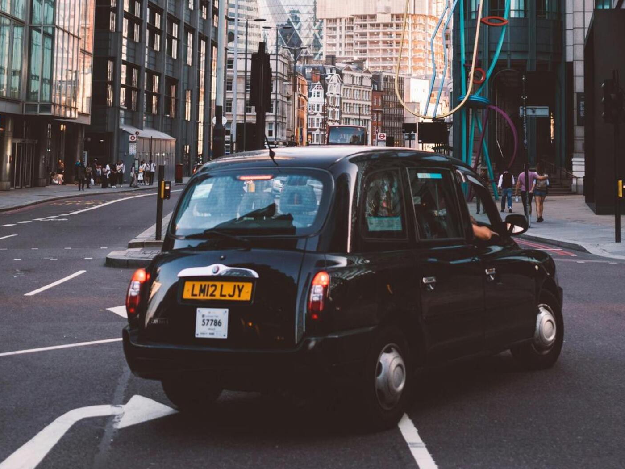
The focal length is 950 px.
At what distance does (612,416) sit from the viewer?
5.96 m

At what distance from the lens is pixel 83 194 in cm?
4794

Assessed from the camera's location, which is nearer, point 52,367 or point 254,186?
point 254,186

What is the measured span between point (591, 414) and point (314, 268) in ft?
6.97

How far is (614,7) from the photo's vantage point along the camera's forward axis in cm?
4207

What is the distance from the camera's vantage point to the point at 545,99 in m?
62.8

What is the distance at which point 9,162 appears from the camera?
2009 inches

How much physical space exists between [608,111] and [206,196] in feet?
55.7

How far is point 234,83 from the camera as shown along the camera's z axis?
43402 millimetres

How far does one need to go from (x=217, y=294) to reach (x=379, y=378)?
42.2 inches

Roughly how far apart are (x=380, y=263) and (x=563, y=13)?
56438 millimetres

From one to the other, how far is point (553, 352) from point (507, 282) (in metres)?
1.02

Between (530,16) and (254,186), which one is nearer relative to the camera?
(254,186)

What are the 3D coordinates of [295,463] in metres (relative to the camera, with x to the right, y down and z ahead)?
(-0.09, 1.20, 4.99)

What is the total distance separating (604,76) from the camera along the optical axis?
3344cm

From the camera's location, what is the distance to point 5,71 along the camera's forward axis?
1858 inches

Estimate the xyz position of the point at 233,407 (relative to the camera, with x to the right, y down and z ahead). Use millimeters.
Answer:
(-531, 1168, 6435)

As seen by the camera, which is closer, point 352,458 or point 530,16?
point 352,458

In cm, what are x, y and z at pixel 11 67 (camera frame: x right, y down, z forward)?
(-1494, -831, 4794)

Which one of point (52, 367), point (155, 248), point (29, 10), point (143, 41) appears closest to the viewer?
point (52, 367)

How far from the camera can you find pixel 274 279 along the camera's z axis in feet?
17.8

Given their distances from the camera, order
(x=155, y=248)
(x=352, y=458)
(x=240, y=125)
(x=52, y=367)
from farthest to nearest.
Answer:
(x=240, y=125) → (x=155, y=248) → (x=52, y=367) → (x=352, y=458)

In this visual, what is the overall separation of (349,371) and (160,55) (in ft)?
248
